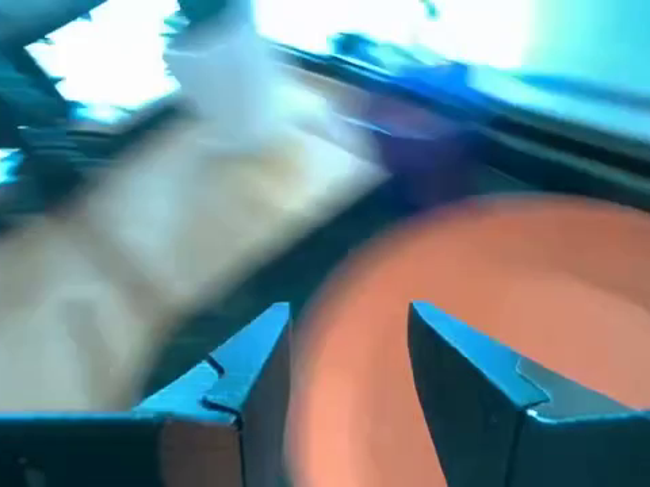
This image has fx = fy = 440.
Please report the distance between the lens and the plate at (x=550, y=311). 26.3 centimeters.
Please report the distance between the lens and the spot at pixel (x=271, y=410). 7.8 centimeters.
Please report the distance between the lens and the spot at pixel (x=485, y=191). 35.9 centimeters.
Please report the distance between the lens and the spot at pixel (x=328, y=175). 43.5 centimeters.
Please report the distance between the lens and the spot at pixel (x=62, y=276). 44.7 centimeters.
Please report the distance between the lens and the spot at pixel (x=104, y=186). 55.4 centimeters.
